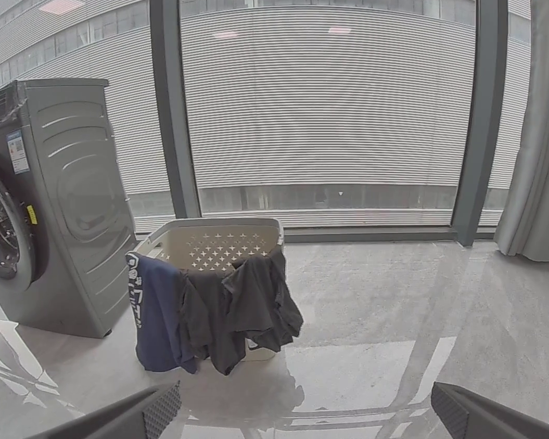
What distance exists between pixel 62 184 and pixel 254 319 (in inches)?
26.58

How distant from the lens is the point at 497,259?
3.648ft

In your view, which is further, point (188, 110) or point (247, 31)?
point (188, 110)

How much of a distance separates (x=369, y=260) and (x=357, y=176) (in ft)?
1.433

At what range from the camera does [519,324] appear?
2.295 feet

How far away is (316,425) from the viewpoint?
52.3 cm

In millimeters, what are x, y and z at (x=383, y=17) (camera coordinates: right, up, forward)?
(474, 946, 1043)

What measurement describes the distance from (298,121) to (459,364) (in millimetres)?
1177

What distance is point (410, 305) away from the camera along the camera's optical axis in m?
0.889

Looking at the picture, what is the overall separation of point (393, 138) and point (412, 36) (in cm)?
50.9

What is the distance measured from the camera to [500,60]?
0.898 metres

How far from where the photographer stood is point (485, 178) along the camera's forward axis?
3.658 ft

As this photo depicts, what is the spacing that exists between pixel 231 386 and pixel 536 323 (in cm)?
109.8

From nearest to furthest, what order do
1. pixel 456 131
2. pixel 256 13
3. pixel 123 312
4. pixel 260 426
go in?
pixel 260 426 < pixel 123 312 < pixel 256 13 < pixel 456 131

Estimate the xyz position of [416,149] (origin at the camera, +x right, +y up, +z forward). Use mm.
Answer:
(713, 374, 1260)

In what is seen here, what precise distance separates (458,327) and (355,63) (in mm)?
1187

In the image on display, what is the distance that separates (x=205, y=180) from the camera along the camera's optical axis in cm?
140.4

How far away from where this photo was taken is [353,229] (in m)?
1.421

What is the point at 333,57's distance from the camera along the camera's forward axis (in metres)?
1.138

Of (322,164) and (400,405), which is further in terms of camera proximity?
(322,164)

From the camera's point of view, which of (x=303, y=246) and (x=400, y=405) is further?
(x=303, y=246)

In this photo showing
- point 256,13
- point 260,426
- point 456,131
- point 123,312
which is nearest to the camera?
point 260,426

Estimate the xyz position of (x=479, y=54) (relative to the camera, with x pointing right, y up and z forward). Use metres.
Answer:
(0.969, 0.844, 1.005)
